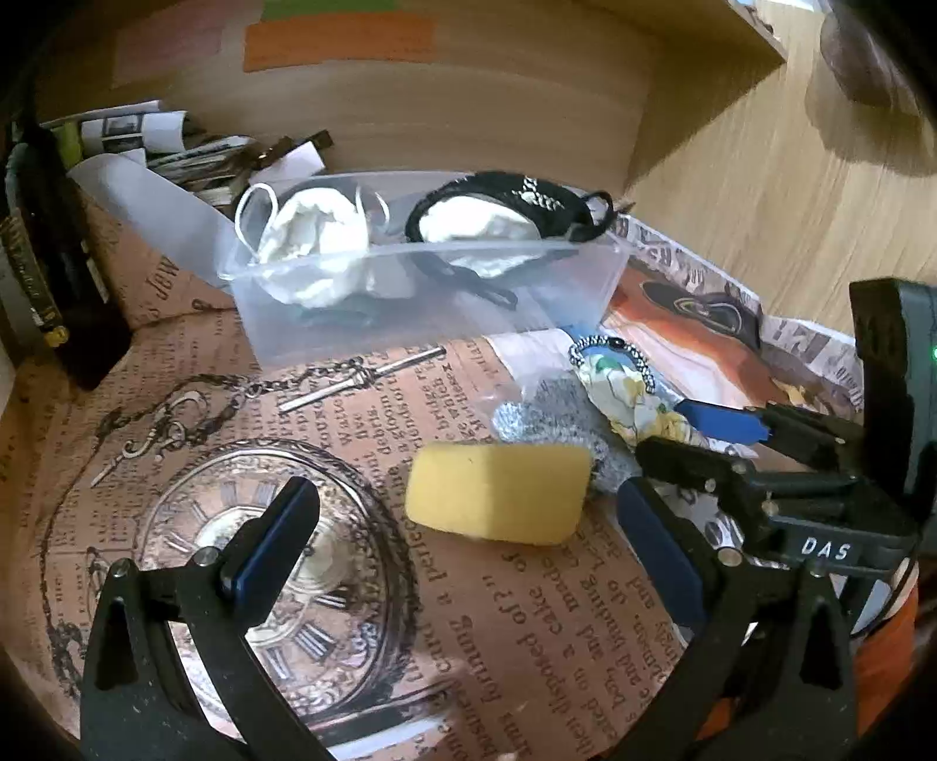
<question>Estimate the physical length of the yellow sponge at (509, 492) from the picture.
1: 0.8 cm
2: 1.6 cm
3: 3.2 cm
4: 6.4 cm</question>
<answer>4: 6.4 cm</answer>
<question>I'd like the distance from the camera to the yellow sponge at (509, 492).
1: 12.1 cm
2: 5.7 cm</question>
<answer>1: 12.1 cm</answer>
